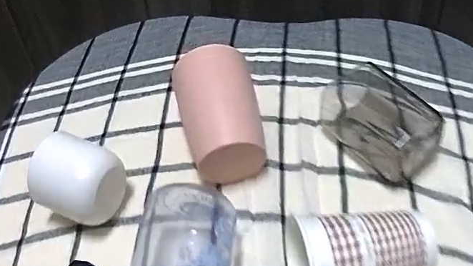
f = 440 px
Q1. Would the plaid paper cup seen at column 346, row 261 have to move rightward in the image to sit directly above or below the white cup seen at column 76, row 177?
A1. no

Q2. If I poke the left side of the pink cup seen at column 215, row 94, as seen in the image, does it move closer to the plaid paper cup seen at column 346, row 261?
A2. yes

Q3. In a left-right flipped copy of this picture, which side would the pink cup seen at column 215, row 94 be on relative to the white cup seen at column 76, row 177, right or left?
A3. left

